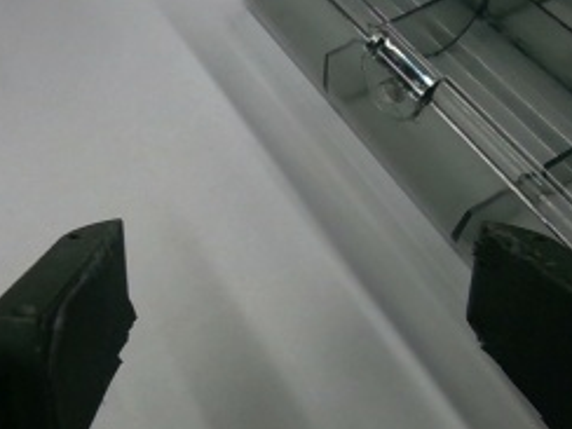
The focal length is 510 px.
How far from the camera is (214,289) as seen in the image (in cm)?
13.9

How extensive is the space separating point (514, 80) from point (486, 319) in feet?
0.350

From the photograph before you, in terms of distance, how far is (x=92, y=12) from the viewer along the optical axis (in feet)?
0.631

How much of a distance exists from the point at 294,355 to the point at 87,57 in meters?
0.129

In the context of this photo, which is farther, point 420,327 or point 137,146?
point 137,146

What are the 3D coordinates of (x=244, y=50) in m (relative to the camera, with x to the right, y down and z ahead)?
(-0.015, -0.058, 0.181)

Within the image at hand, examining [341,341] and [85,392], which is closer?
[85,392]

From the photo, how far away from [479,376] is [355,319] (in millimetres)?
33

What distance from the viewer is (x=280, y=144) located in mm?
162

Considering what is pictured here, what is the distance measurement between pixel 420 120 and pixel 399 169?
1.11 inches

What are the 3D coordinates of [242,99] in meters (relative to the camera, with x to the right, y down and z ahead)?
(-0.015, -0.038, 0.171)

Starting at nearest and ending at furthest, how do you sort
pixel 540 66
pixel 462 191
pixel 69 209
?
pixel 462 191 < pixel 69 209 < pixel 540 66

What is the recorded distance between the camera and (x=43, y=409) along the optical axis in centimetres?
6.1

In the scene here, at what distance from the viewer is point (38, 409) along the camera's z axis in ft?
0.199

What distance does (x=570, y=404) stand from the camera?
0.241 ft

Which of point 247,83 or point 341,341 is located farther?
point 247,83

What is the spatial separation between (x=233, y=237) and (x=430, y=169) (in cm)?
5.7

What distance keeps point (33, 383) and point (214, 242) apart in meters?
0.087

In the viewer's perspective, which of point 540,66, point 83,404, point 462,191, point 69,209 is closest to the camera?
point 83,404

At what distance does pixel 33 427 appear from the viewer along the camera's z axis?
0.061m

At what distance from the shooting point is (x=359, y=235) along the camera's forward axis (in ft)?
0.480

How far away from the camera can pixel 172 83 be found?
0.175 m

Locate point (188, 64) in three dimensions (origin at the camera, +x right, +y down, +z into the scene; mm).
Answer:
(-34, -53, 179)
